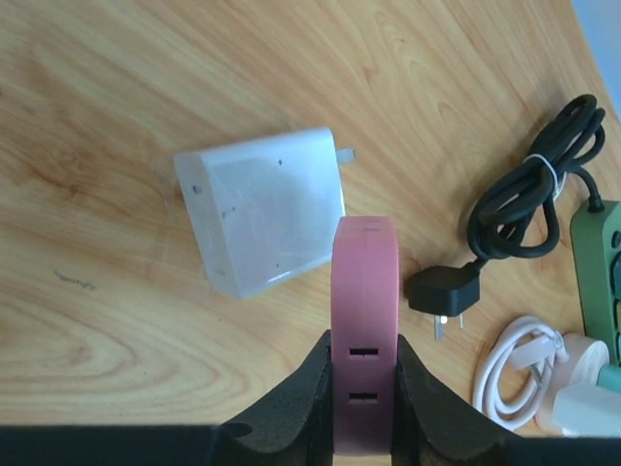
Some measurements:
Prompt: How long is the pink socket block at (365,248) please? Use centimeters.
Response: 6.4 cm

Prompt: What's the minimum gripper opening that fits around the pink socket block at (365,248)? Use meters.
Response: 0.016 m

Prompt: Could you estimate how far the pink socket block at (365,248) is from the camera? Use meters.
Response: 0.114 m

